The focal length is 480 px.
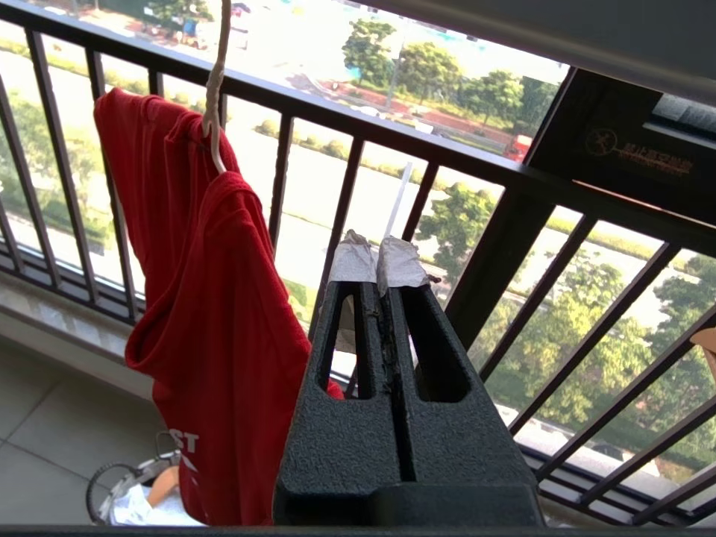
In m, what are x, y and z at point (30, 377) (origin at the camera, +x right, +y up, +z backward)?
(-1.011, -0.334, -1.429)

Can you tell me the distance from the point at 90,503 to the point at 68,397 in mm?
332

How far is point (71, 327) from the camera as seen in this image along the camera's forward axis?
1323mm

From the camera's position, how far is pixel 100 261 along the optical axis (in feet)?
4.261

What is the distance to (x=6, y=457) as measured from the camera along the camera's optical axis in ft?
4.264

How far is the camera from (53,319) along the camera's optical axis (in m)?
1.327

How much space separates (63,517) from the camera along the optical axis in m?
1.234

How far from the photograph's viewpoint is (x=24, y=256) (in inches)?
52.75

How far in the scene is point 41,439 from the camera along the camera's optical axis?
134.6 centimetres

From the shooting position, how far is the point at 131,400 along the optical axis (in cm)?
142.7

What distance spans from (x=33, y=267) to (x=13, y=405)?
42.5cm

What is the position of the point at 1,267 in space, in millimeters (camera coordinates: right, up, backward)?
(-1034, 4, -1339)

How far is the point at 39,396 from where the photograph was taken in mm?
1405

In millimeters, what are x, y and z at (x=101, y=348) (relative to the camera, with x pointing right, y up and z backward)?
(-717, -223, -1308)
